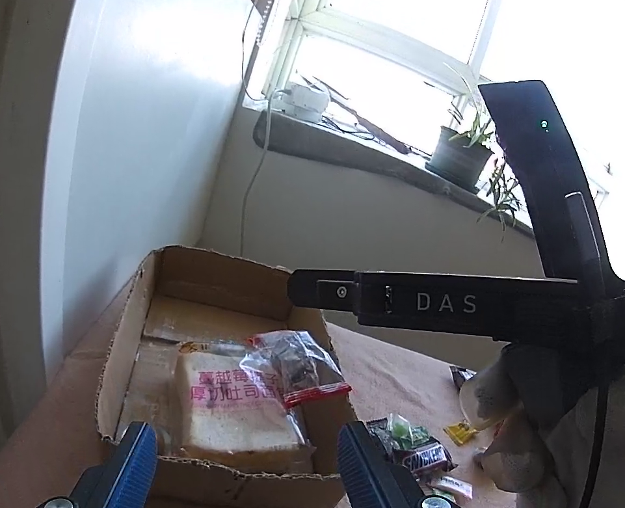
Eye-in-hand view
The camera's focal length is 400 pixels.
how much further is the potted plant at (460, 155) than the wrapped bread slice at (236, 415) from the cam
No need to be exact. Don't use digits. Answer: Six hundred twelve millimetres.
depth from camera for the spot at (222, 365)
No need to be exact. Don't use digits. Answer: Two hundred eighty-nine millimetres.
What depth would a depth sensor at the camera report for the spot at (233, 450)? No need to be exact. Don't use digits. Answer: Two hundred twenty-nine millimetres.
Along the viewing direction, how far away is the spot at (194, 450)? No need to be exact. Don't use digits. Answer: Two hundred nineteen millimetres.
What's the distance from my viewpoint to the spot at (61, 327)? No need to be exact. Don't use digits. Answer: Two hundred sixty-five millimetres.
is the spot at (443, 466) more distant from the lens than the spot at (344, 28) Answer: No.
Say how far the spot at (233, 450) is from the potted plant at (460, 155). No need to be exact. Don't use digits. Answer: Eight hundred thirty-two millimetres.
